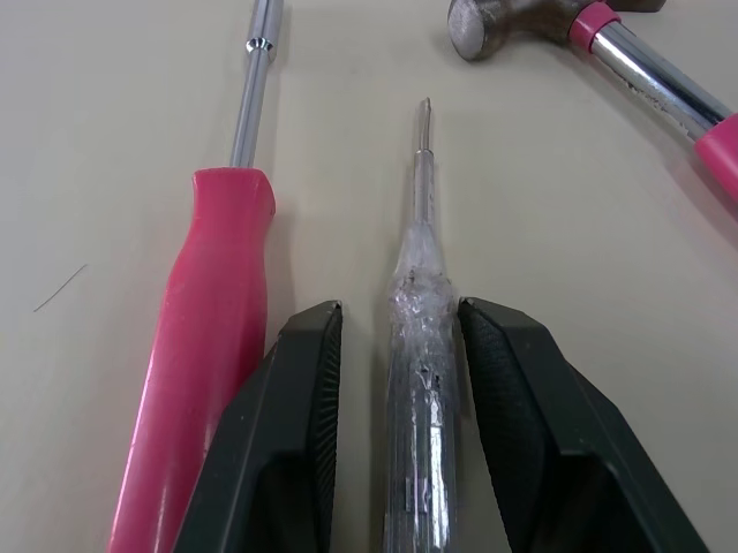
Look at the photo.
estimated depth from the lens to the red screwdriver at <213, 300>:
0.091 m
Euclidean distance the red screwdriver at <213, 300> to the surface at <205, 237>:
0.016 m
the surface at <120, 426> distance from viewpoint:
0.091 m
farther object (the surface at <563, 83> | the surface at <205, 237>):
the surface at <563, 83>
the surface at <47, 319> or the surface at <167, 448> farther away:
the surface at <47, 319>
